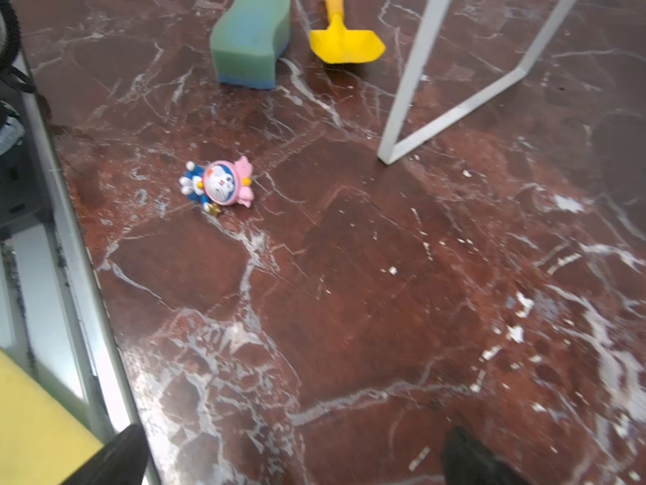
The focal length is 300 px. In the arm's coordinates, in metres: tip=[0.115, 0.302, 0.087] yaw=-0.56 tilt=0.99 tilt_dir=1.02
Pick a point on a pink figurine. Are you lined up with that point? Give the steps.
Pink figurine: pixel (218, 184)
Where the gripper would land if lowered straight down: (289, 444)
Error right in the picture ≈ -0.049 m
Error up in the picture ≈ 0.150 m
Picture right, in the arm's axes = (cos(yaw), sin(yaw)) = (cos(-0.56), sin(-0.56)) = (0.847, -0.531)
Picture up, in the arm's axes = (-sin(yaw), cos(yaw)) = (0.531, 0.847)
Move = error right · picture right + error up · picture up = -0.049 · (0.847, -0.531) + 0.150 · (0.531, 0.847) = (0.038, 0.153) m
Target = tip + move = (0.115, 0.302) + (0.038, 0.153) = (0.153, 0.455) m
Distance to move = √(0.038² + 0.153²) = 0.158 m
Lined up (within 0.02 m)? 0.158 ≥ 0.02, so no
